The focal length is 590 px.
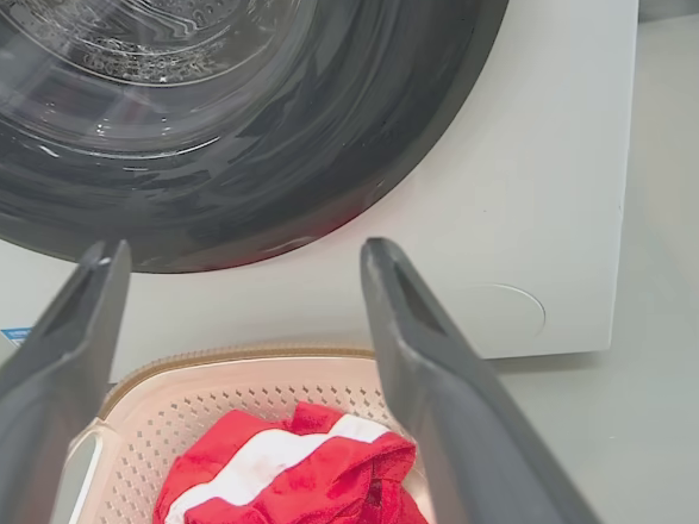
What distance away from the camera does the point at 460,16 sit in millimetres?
324

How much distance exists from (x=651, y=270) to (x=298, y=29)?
0.466 metres

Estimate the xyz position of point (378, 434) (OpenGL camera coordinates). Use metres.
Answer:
(0.023, -0.138, -0.484)

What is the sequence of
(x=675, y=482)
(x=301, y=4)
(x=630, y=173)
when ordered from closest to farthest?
(x=301, y=4) < (x=675, y=482) < (x=630, y=173)

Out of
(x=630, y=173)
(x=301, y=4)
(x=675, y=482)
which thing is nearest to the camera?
(x=301, y=4)

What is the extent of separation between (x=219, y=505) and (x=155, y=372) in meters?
0.118

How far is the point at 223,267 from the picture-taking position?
1.474 feet

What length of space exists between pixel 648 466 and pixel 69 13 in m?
0.568

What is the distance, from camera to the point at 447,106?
363 mm

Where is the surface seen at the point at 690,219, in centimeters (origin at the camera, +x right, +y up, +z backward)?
(36.3, 4.7, -67.8)

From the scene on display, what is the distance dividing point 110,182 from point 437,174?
0.236 metres

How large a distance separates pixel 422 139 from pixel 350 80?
0.059 m

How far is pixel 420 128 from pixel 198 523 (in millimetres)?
337

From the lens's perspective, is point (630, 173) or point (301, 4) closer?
point (301, 4)

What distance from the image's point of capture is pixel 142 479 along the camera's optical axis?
1.632 ft

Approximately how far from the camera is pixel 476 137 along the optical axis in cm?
39.3

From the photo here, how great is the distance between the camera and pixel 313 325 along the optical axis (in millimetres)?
531

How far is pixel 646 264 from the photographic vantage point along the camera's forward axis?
65.1 centimetres

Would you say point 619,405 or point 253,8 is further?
point 619,405

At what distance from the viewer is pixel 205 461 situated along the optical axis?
0.494m

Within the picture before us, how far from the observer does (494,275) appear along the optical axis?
0.483 m

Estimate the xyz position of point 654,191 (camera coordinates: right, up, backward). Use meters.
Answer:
(0.348, 0.083, -0.721)

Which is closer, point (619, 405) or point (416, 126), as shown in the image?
point (416, 126)
